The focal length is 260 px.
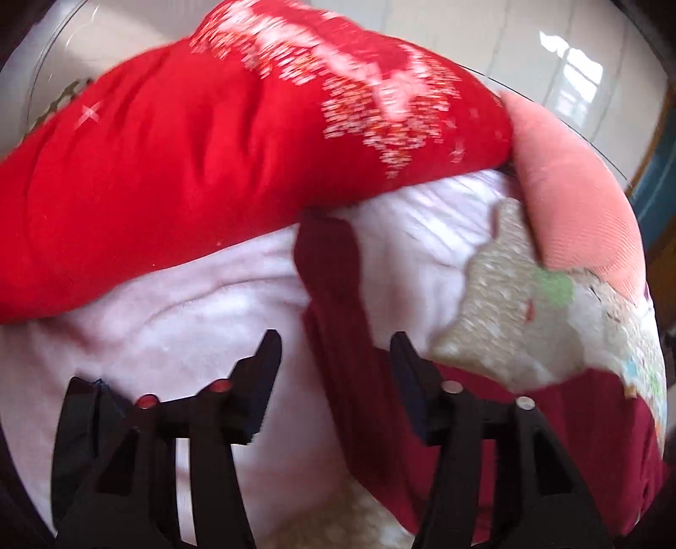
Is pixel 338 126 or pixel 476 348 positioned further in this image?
pixel 476 348

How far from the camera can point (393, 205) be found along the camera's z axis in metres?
0.305

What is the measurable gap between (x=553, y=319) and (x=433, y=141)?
0.814 ft

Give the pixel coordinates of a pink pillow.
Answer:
(579, 203)

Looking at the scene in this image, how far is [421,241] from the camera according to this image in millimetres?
275

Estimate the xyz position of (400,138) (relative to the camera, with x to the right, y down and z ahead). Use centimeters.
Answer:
(5.7, -12.1, 19.9)

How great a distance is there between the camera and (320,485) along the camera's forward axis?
12.2 centimetres

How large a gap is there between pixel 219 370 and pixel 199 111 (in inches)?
6.53

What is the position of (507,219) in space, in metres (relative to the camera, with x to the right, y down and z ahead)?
(0.260, -0.087, 0.322)

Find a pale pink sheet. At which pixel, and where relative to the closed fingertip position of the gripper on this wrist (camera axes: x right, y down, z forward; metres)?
(178, 321), offset (-0.122, 0.000, 0.046)

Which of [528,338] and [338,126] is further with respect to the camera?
[528,338]

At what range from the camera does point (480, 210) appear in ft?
1.164

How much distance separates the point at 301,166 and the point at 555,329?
12.47 inches

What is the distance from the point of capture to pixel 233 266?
0.214 meters

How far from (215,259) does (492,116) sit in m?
0.461

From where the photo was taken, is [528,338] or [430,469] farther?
[528,338]

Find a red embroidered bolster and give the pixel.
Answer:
(203, 169)

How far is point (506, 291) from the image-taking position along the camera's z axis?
0.797 feet

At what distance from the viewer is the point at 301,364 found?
175mm

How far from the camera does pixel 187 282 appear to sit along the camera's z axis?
0.646 ft
